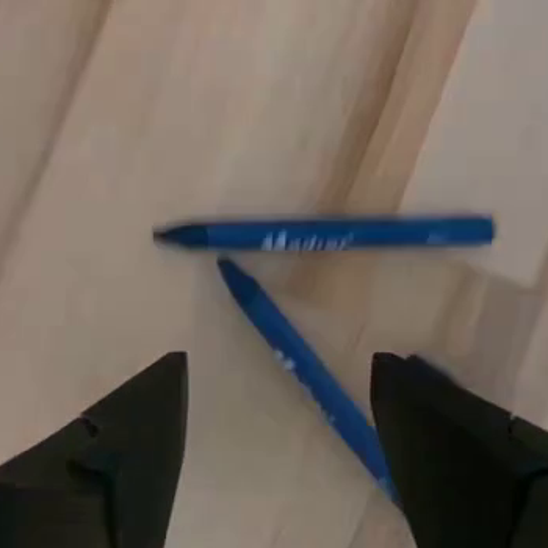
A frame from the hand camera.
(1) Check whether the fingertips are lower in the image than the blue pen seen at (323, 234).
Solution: yes
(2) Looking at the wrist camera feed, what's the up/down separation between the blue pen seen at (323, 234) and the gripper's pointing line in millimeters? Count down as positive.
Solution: -21
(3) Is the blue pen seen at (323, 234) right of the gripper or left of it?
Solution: right
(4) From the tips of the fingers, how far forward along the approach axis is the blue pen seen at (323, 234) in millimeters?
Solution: 33
